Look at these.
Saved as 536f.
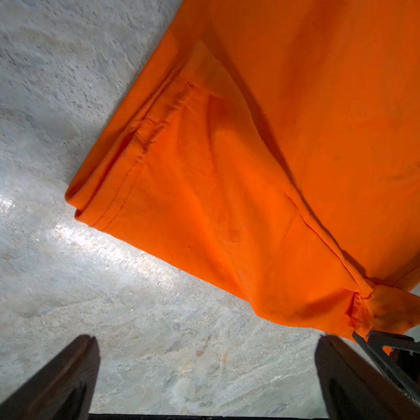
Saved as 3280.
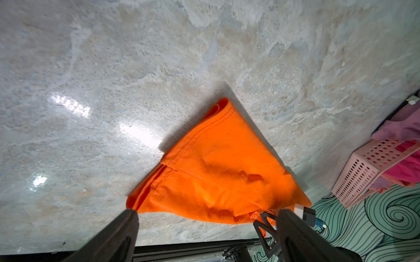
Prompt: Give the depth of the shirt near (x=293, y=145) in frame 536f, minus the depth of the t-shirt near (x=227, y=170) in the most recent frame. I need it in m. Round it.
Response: -0.07

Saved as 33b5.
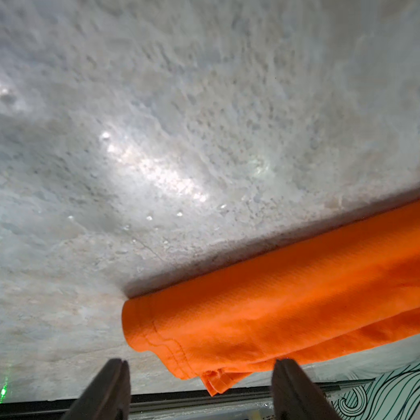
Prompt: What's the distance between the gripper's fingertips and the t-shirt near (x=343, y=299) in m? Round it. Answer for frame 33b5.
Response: 0.10

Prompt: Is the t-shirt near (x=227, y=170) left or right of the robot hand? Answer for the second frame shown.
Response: right

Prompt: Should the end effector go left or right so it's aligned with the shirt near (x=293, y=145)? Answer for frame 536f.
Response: right

